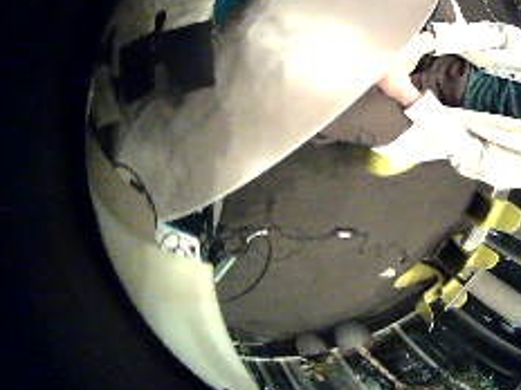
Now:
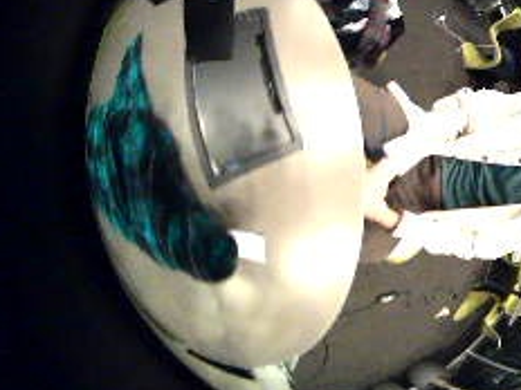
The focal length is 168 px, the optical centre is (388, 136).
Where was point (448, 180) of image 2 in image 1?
[472, 87]
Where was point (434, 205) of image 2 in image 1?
[453, 103]
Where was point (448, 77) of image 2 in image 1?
hidden
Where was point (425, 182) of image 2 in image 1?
[450, 81]
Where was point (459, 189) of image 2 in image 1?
[481, 96]
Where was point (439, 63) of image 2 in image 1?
hidden
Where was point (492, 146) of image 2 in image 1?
out of view
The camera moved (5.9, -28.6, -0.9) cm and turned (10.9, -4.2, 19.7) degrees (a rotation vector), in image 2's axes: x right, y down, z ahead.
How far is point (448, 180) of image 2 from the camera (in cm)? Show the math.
Match in image 1: (472, 87)
Lens distortion: too large to triangulate
Depth ≈ 49.4 cm
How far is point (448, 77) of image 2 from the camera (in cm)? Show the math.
Match in image 1: hidden, so can't triangulate
Depth ≈ 151.4 cm
